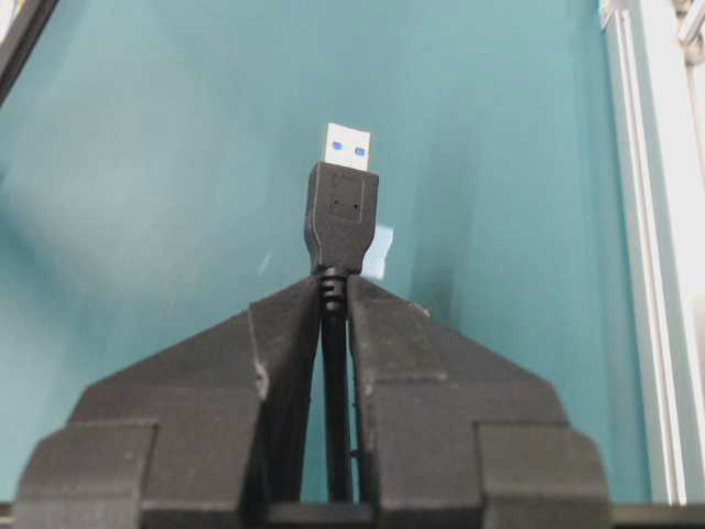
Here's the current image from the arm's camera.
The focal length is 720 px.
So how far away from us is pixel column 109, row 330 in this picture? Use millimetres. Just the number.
194

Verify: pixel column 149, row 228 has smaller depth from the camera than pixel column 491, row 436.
no

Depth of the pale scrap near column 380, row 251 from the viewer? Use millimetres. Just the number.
209

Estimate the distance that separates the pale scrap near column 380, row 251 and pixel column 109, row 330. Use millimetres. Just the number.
79

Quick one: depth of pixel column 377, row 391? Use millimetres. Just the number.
78

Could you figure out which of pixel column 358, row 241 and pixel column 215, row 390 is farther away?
pixel column 358, row 241

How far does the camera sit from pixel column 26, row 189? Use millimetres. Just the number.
213

